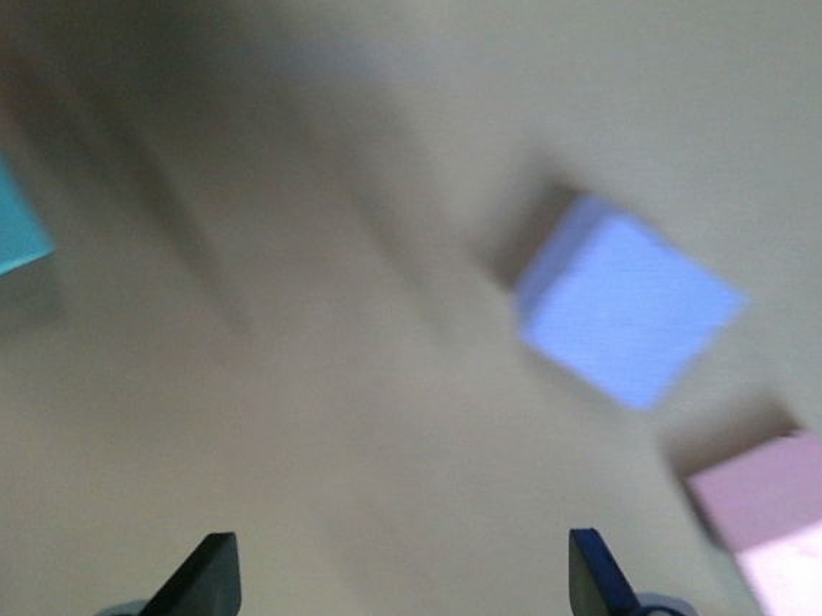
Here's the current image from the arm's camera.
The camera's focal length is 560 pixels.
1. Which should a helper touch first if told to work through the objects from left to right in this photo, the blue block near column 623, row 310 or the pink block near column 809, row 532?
the blue block
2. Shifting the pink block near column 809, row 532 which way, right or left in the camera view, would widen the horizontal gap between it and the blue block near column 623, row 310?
right
